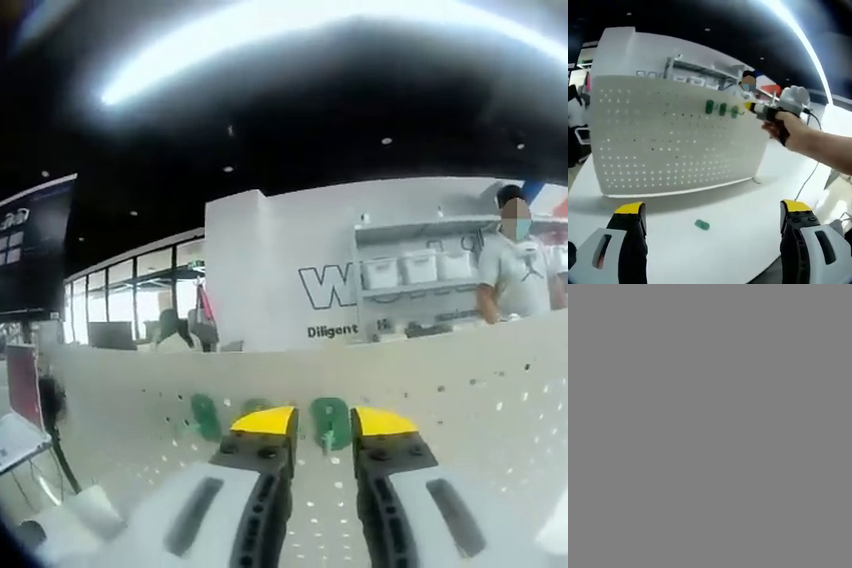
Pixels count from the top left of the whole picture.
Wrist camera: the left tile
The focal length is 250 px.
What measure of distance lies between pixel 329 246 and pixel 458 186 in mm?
1752

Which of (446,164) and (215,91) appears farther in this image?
(446,164)

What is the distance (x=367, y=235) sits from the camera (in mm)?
2152

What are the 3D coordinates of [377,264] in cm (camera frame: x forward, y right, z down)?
(194.9, 76.7, -16.4)

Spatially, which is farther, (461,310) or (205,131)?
(461,310)

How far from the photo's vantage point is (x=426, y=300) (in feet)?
7.486

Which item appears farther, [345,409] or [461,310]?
[461,310]

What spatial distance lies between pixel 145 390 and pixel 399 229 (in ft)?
7.346

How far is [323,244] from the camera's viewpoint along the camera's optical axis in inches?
107.41

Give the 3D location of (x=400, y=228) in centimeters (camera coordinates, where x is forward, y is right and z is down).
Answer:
(200.6, 101.7, -50.8)

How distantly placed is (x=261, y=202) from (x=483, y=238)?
2.605 m

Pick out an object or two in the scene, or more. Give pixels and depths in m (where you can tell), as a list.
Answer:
- pegboard (494, 380): 0.120 m
- person (513, 267)
- mounted green hook (330, 416): 0.152 m

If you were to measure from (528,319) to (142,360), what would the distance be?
329mm

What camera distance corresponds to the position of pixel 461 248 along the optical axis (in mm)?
2201

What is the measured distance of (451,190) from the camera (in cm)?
228.8

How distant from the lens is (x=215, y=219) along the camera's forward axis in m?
2.951

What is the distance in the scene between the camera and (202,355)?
7.23 inches

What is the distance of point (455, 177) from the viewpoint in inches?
89.54
